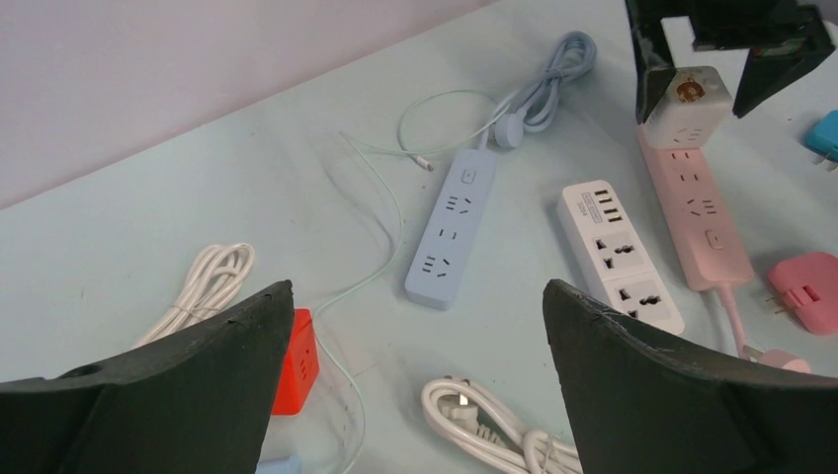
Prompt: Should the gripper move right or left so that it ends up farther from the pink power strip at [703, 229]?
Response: left

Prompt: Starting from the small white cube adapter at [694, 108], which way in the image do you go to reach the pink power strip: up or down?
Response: down

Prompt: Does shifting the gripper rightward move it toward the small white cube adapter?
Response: yes

